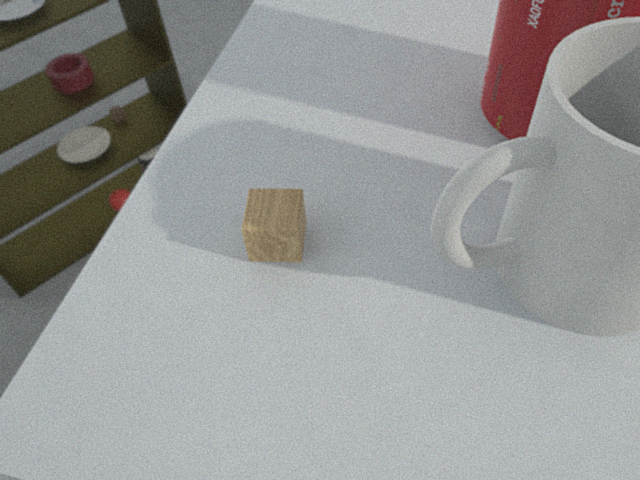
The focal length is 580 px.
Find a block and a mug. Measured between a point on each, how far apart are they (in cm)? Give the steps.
Block: at (274, 225), depth ≈ 24.1 cm
Mug: at (571, 192), depth ≈ 18.4 cm
Offset across the image ≈ 9.9 cm
Depth offset = 24.1 - 18.4 = 5.7 cm
Total distance = sqrt(offset across the image^2 + depth offset^2) = sqrt(9.9^2 + 5.7^2) = 11.4 cm
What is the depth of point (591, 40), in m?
0.200
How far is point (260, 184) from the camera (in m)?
0.289
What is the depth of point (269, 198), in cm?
25.1
